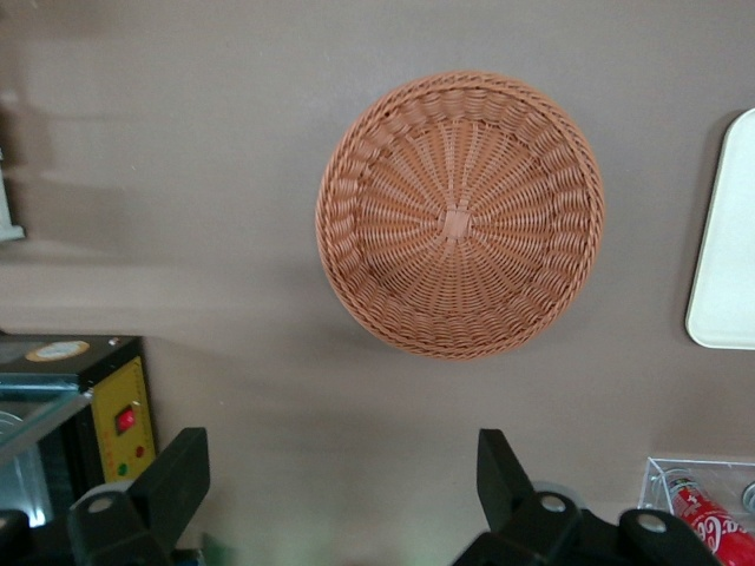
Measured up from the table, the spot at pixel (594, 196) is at 2.0in.
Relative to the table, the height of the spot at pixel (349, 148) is 2.1in.
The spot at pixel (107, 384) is 3.3in above the table.
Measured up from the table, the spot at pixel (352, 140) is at 2.2in.
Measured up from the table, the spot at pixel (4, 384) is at 4.8in.
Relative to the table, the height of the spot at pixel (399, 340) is 2.3in.
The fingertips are 15.1in off the table.
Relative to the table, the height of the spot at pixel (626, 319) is 0.0in.
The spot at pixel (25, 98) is 0.0in above the table.
